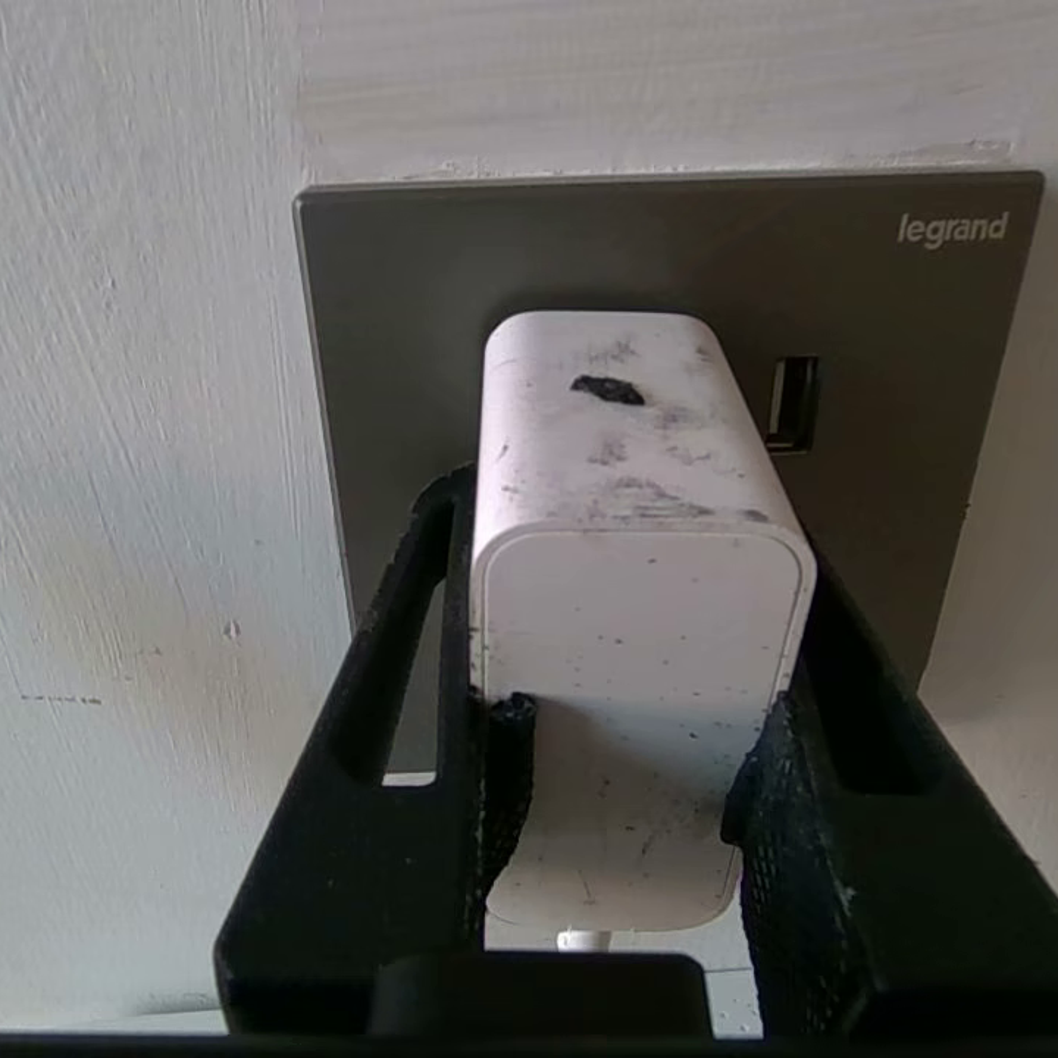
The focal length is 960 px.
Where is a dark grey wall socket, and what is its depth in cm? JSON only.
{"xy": [848, 274], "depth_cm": 12.7}
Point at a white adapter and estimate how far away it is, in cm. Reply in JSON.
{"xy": [639, 585], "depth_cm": 8.9}
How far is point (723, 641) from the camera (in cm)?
9.2
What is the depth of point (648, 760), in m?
0.101
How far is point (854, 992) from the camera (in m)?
0.067
